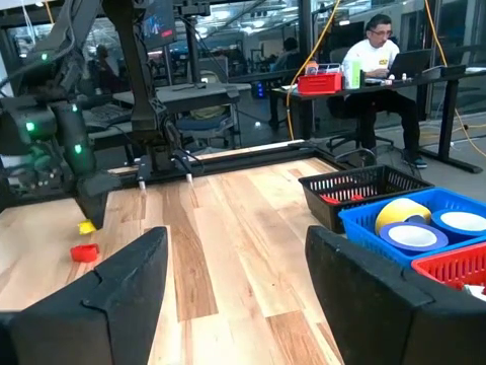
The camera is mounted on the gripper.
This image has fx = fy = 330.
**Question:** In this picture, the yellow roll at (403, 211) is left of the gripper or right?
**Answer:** right

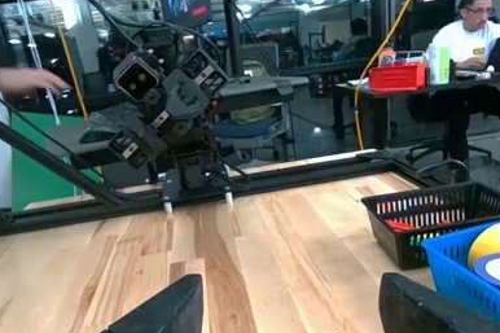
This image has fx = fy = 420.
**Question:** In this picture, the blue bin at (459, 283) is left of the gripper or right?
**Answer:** right

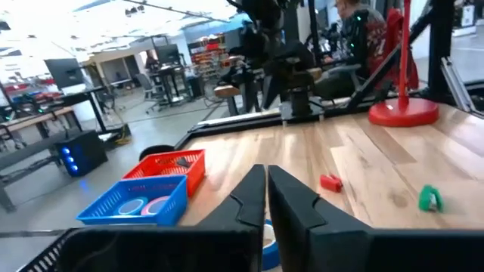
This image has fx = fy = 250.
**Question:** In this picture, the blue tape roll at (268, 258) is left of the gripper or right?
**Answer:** right

